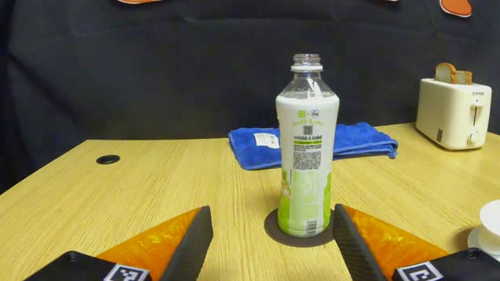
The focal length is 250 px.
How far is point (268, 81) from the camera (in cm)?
60.5
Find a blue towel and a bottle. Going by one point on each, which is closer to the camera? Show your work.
Blue towel: pixel (359, 140), depth ≈ 52.6 cm
Bottle: pixel (306, 99), depth ≈ 21.6 cm
Compare the depths: 21.6 < 52.6
Closer to the camera: bottle
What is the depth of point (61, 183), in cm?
35.1
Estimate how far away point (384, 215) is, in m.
0.292
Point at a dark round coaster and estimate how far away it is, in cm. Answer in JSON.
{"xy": [292, 241], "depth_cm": 25.9}
